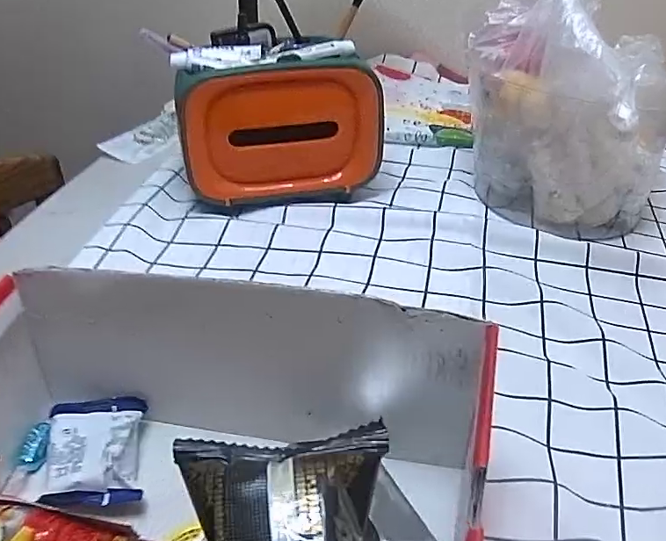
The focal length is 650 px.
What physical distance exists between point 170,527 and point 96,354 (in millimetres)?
117

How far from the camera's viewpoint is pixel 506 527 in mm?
330

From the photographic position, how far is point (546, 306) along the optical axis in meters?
0.51

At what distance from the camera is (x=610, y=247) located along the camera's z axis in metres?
0.60

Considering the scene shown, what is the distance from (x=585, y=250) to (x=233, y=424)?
35.6 centimetres

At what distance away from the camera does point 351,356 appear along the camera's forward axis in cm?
34.3

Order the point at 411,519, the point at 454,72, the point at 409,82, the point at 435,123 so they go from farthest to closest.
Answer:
the point at 454,72 → the point at 409,82 → the point at 435,123 → the point at 411,519

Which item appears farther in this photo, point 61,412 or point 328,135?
point 328,135

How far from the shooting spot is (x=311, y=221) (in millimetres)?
617

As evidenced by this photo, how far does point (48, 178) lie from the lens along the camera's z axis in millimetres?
812

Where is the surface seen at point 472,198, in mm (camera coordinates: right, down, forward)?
(143, -78, 667)

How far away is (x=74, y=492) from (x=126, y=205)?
0.36 m

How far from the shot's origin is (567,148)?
1.873 ft

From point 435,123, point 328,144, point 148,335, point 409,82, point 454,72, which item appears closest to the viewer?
point 148,335

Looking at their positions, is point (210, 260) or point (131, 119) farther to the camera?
point (131, 119)

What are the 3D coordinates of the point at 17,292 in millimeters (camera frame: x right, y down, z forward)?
(-187, 7, 360)

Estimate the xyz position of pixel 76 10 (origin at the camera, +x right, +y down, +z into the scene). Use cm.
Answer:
(-42.5, -47.1, 101.3)

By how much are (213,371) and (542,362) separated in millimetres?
231

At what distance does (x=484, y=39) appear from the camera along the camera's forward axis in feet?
1.88

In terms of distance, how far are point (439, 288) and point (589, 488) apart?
21.8cm

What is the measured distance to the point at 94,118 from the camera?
112.0cm

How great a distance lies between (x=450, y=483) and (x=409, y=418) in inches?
1.82

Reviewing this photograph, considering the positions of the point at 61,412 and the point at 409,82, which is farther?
the point at 409,82
